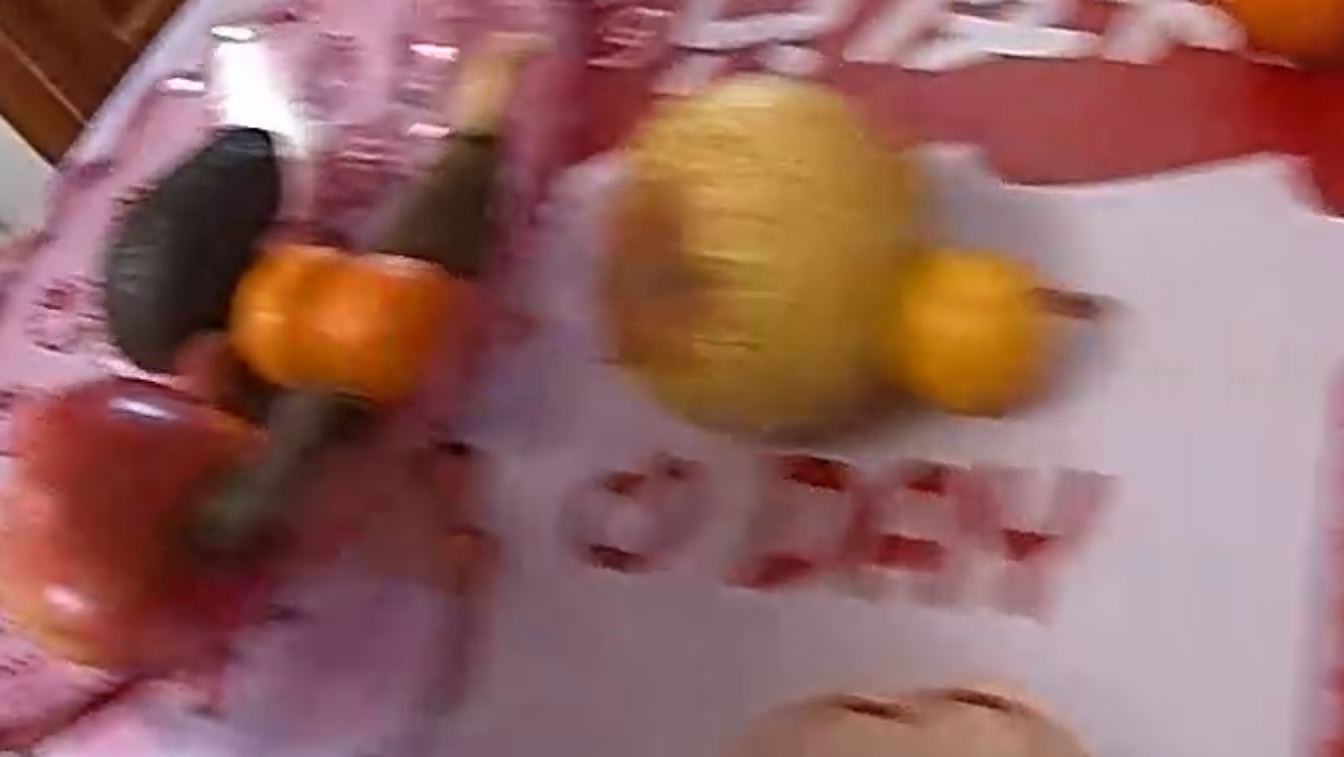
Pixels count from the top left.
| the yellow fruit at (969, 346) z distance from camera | 9 inches |
